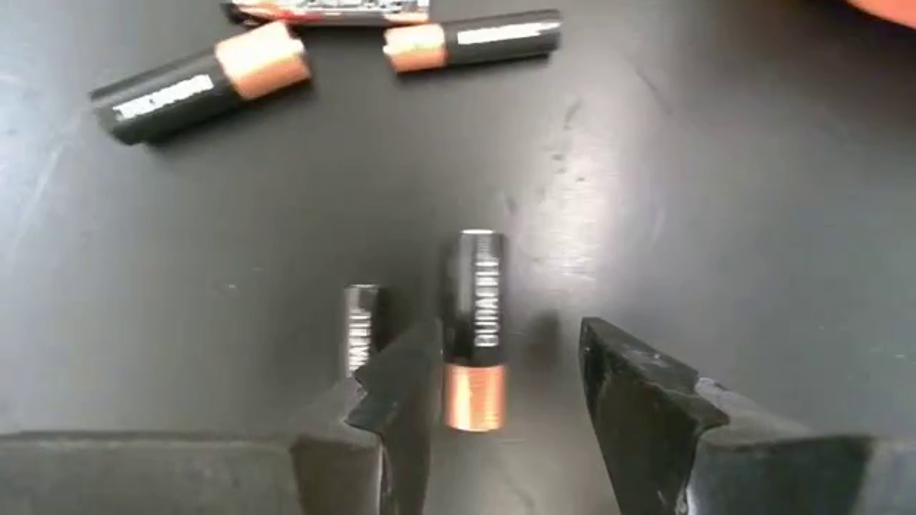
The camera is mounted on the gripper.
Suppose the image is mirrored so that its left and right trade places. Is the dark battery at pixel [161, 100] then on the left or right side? Right.
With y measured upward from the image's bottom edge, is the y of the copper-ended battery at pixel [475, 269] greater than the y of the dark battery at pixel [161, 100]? No.
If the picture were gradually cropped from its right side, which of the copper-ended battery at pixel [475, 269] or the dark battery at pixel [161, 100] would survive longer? The dark battery.
